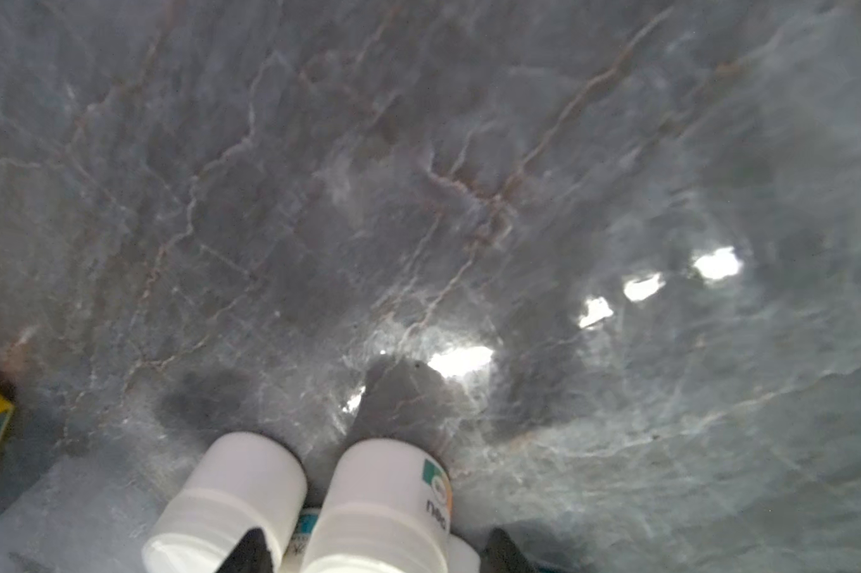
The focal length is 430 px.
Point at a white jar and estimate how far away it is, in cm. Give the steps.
Location: (375, 568)
Endpoints: (315, 530), (445, 555)
Apparent size = √((445 − 315)² + (555 − 530)²) = 132 px
Physical size ≈ 3.1 cm
Distance from the camera = focal length × physical size / apparent size = 430 × 3.1 / 132 = 10.1 cm
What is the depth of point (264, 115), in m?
0.084
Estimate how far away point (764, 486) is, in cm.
9.7
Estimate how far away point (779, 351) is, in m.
0.083
